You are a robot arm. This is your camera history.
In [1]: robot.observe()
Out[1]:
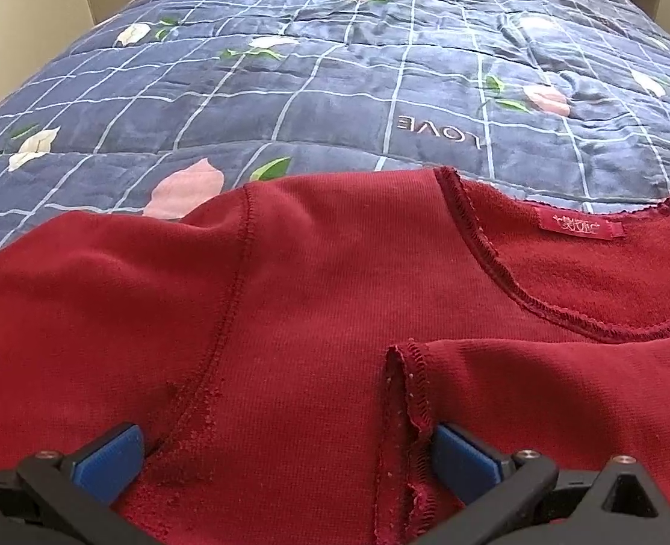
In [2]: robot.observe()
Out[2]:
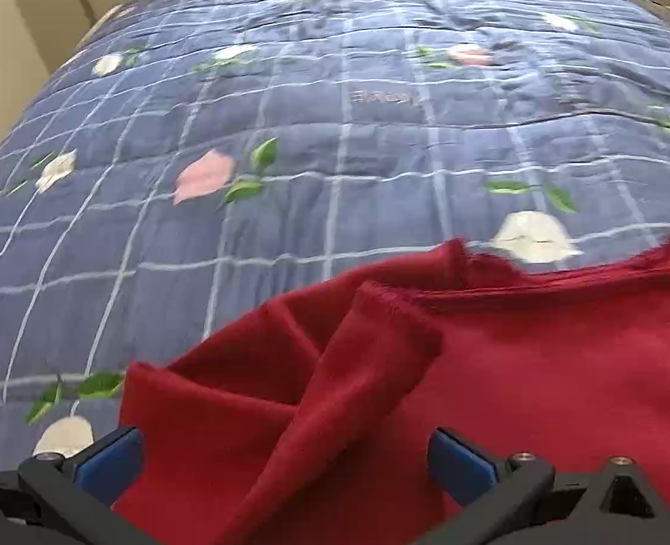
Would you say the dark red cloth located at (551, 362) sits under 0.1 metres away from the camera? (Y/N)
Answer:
N
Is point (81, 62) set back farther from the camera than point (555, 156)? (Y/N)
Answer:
Y
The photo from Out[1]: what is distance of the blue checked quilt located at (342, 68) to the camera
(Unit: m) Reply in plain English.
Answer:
In camera coordinates, the blue checked quilt located at (342, 68) has a depth of 0.345 metres.
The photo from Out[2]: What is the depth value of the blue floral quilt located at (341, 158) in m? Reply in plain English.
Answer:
The distance between the lens and the blue floral quilt located at (341, 158) is 0.304 metres.
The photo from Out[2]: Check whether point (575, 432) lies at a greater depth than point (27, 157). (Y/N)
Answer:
N
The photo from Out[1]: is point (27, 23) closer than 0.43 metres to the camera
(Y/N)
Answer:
N
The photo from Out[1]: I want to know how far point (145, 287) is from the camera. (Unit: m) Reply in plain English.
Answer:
Point (145, 287) lies at roughly 0.162 metres from the camera.
